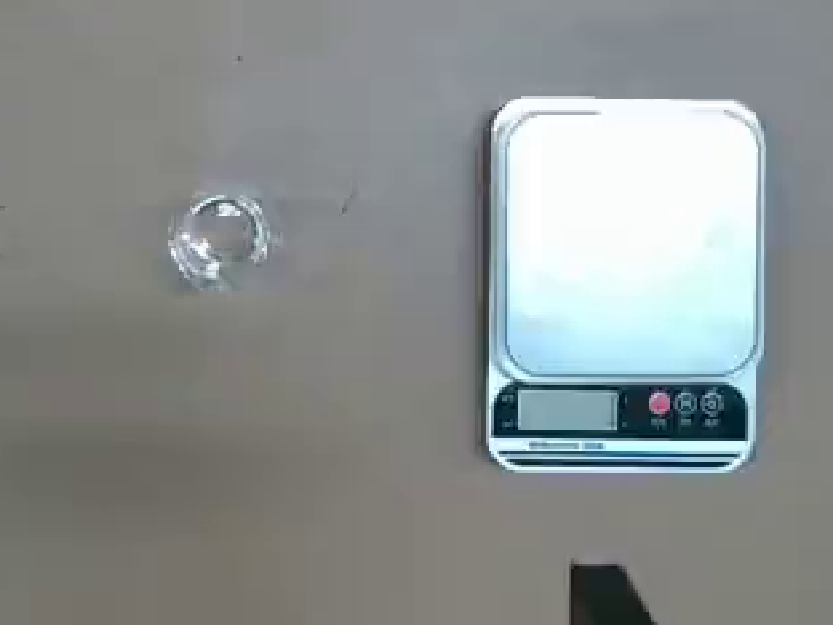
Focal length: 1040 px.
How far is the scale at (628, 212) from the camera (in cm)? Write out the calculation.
True size: about 19.7 cm
Edges: (623, 469), (628, 103)
Apparent size = sqrt((628 - 623)^2 + (469 - 103)^2) = 366 px
Distance from the camera = focal length * true size / apparent size = 1040 * 19.7 / 366 = 56.0 cm
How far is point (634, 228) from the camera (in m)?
0.546
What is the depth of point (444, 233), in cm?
57.5
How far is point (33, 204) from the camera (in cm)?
57.2
